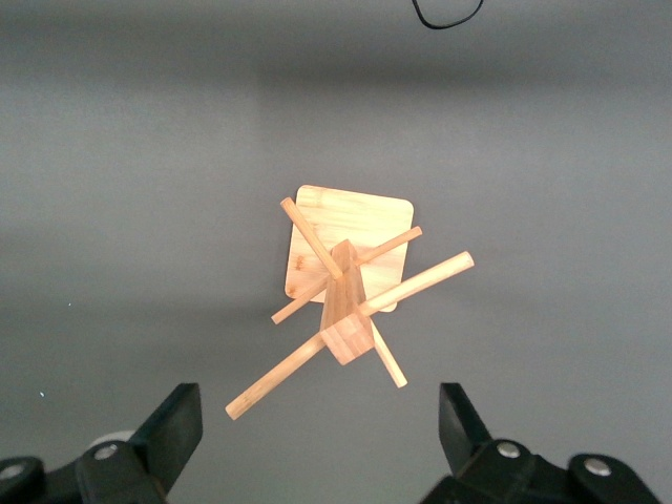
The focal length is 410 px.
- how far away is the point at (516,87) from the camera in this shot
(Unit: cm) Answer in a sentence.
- From where the picture was taken, the point at (516,87) is about 54.8 centimetres away.
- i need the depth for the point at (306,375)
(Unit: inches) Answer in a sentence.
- The camera is separated from the point at (306,375) by 24.1 inches.
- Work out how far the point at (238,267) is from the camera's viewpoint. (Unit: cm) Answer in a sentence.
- The point at (238,267) appears at a camera distance of 58.8 centimetres.
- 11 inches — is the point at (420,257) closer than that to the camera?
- No.
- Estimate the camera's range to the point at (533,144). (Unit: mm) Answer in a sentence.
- The distance from the camera to the point at (533,144) is 560 millimetres.
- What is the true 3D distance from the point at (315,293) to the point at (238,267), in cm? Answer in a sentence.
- The point at (315,293) and the point at (238,267) sit about 19.7 centimetres from each other.
